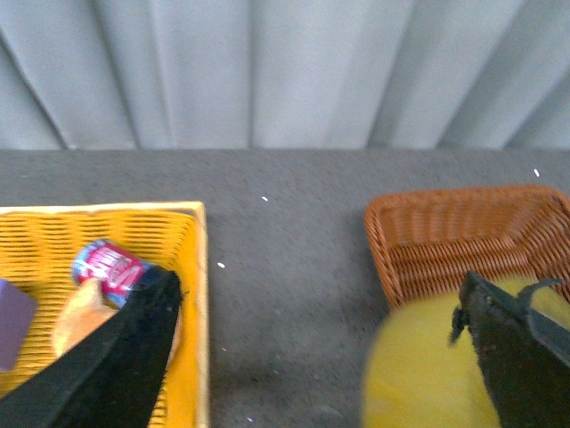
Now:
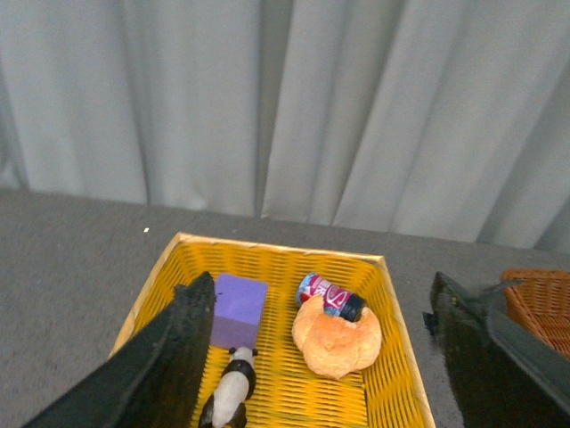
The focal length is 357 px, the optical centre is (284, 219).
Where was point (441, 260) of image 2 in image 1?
[313, 182]
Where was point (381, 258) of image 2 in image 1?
[201, 204]
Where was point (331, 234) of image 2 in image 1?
[170, 162]
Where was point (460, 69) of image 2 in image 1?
out of view
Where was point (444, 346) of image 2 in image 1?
on the gripper
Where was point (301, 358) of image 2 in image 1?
hidden
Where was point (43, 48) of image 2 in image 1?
out of view
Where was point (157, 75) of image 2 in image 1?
out of view
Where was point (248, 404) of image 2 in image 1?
out of view
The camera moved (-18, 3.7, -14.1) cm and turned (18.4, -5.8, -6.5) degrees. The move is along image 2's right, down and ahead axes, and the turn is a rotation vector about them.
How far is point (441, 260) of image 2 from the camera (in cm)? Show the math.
Match in image 1: (313, 182)
Lens distortion: small
With the camera's turn undone = (313, 182) rotated by (-18.4, 5.8, 6.5) degrees = (348, 304)
Shift in x = 348 - 441 = -93 px
Pixels from centre = 348 - 284 = 64 px
Depth = (focal length * move right - pixels from centre * move ahead) / shift = (357 * (-18) - 64 * (-14.1)) / (-93) = (-6426 - (-902.4)) / (-93) = -5523.6 / (-93) = 59.4 cm
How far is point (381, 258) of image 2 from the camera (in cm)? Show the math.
Match in image 1: (201, 204)
Lens distortion: small
With the camera's turn undone = (201, 204) rotated by (-18.4, 5.8, 6.5) degrees = (232, 313)
Shift in x = 232 - 381 = -149 px
Pixels from centre = 232 - 284 = -52 px
Depth = (focal length * move right - pixels from centre * move ahead) / shift = (357 * (-18) - (-52) * (-14.1)) / (-149) = (-6426 - 733.2) / (-149) = -7159.2 / (-149) = 48.0 cm
